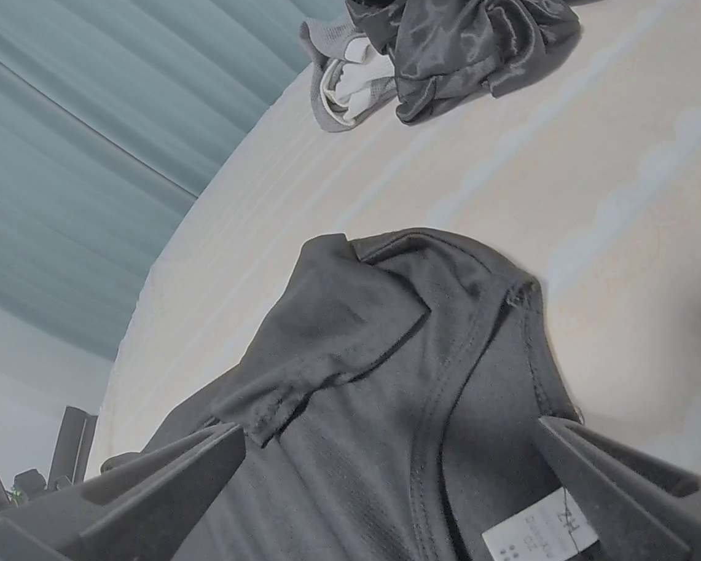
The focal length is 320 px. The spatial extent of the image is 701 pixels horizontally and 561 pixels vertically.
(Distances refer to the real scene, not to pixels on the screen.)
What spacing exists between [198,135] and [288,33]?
2.022 feet

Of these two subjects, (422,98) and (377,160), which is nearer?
(422,98)

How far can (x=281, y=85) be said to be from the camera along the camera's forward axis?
128.1 cm

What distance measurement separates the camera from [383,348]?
0.15m

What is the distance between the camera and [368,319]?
16.6 cm

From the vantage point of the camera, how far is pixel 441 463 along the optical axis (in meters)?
0.11

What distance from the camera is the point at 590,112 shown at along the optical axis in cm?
12.6

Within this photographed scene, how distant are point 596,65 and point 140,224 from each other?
1937 mm

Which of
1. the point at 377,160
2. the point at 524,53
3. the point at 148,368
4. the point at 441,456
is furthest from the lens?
the point at 148,368

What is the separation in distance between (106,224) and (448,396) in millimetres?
1990

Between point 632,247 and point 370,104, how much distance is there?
0.29 meters

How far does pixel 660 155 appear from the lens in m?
0.09

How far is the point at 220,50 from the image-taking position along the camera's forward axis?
112.7cm

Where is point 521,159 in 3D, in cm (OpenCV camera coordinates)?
(9.1, -6.5, 14.9)

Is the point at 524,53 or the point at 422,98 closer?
the point at 524,53

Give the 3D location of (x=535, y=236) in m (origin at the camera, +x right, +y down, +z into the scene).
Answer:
(0.082, -0.019, 0.126)

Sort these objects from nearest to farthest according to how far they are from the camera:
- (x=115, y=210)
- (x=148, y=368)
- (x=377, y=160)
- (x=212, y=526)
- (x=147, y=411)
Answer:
(x=212, y=526) < (x=377, y=160) < (x=147, y=411) < (x=148, y=368) < (x=115, y=210)

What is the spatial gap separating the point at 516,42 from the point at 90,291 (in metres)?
2.40

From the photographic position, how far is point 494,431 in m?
0.10

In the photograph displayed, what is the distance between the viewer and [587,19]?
0.15 meters

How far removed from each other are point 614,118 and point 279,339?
0.23m

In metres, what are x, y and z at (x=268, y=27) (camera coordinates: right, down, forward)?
(-0.372, -1.060, 1.106)
